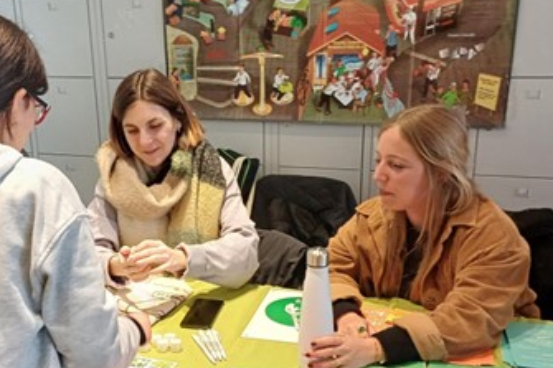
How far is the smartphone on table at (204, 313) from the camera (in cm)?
162.9
